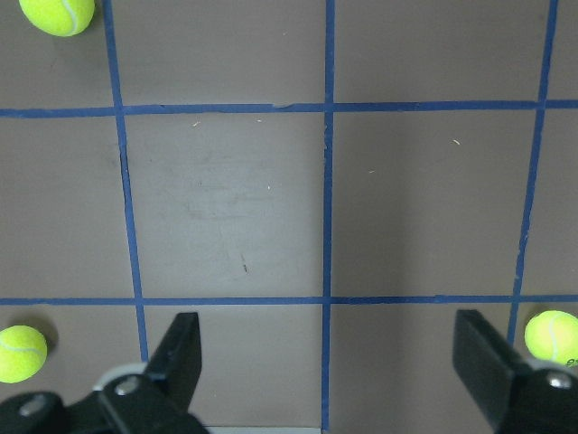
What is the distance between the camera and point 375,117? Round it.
48 cm.

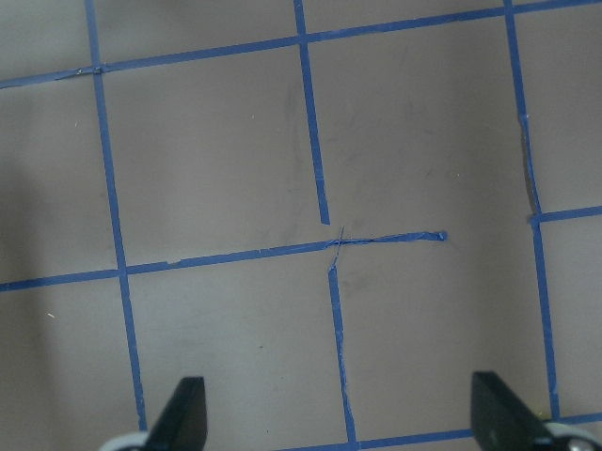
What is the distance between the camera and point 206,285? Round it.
51 cm.

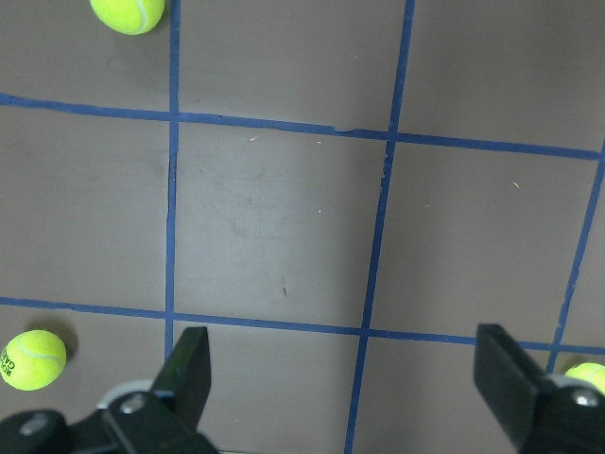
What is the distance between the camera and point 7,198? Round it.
50 cm.

